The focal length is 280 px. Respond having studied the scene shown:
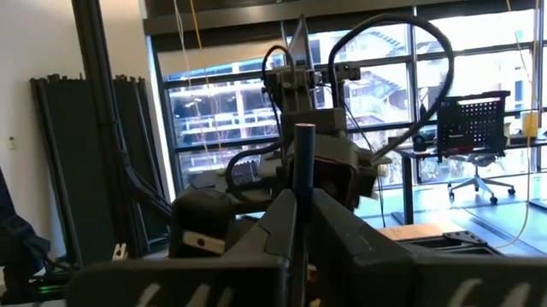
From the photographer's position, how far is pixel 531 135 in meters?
2.218

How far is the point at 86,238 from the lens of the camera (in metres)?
2.320

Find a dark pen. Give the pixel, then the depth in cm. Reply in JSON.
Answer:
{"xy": [301, 170], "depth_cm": 10.2}

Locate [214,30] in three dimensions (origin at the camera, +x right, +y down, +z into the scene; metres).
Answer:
(-0.740, -1.421, 3.171)

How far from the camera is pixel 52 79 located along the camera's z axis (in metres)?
2.194

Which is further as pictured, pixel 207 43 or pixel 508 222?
pixel 207 43

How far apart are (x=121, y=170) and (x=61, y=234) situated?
247.6 centimetres

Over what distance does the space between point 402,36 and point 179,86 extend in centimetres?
273.0

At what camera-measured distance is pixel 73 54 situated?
7.995 feet

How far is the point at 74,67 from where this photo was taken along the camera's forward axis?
96.73 inches

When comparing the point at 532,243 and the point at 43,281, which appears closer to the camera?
the point at 43,281

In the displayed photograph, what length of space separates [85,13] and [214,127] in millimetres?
2915

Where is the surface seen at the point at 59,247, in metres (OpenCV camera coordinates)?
(-1.868, 0.804, 2.336)

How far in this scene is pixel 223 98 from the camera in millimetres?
3307

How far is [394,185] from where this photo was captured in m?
3.311

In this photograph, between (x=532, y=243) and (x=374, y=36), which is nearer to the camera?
(x=532, y=243)

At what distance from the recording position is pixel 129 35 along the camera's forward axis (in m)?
2.804

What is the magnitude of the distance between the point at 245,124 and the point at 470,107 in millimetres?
2229
